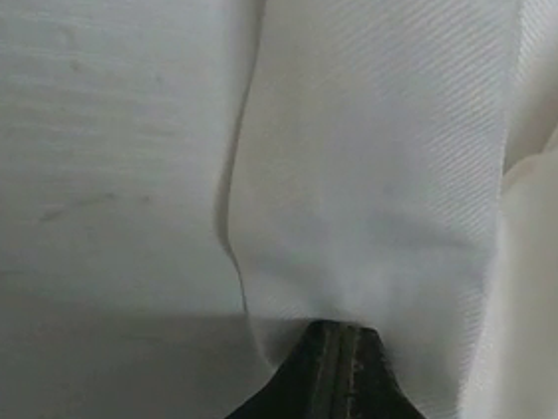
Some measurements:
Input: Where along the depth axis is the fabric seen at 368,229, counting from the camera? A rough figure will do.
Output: 130mm
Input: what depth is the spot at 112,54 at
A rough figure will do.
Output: 108mm
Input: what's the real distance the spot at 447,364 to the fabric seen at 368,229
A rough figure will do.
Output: 41mm
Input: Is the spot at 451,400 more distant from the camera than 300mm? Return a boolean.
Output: false
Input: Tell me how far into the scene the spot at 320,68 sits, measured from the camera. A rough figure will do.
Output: 119mm
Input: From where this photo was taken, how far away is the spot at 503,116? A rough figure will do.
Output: 134mm
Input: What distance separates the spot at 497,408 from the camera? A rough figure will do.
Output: 168mm
